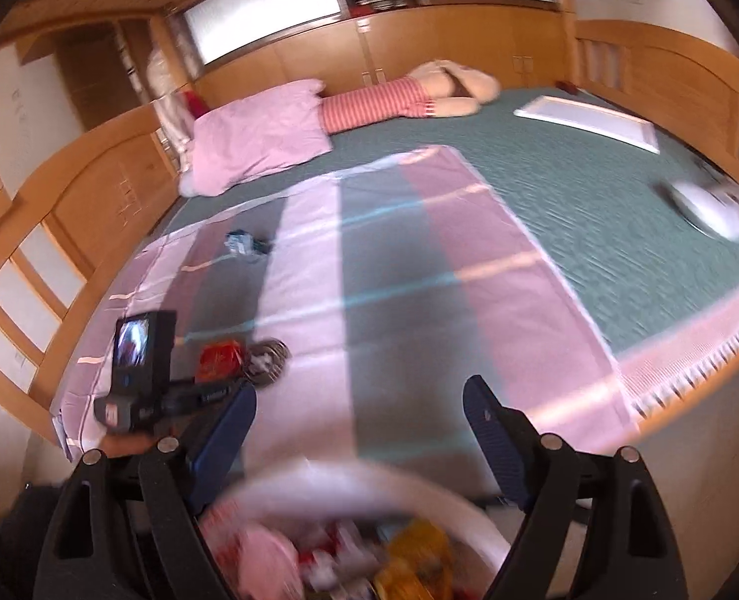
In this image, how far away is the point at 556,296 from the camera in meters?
0.320

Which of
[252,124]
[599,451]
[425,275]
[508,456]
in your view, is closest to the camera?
[508,456]

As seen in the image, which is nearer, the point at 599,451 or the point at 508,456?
the point at 508,456

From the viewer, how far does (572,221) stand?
1.310ft

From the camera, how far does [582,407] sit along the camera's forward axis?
23.1 centimetres

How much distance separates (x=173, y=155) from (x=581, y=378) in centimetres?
140.9

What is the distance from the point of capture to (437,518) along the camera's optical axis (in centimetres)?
15.1

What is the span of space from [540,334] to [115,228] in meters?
1.054

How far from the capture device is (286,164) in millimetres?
839

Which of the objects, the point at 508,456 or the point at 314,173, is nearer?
the point at 508,456

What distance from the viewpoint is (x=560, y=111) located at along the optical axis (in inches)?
30.69

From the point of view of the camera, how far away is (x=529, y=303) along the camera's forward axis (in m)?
0.326

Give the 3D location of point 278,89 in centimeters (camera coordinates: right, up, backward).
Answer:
(-34.7, 81.3, -93.3)

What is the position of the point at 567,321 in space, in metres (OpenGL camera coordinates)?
(0.226, -0.024, -0.296)

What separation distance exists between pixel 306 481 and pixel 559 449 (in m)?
0.190

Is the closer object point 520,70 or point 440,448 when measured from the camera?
point 440,448

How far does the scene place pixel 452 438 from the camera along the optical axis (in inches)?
9.94

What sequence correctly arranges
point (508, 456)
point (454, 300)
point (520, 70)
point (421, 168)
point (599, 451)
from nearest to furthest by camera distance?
point (508, 456), point (599, 451), point (454, 300), point (421, 168), point (520, 70)

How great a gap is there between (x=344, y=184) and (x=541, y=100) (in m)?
0.973

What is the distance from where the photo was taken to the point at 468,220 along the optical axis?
454mm

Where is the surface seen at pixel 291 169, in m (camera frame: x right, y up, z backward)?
(-0.235, 0.395, -0.841)

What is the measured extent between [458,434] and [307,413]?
0.156 metres

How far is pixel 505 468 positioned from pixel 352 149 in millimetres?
902
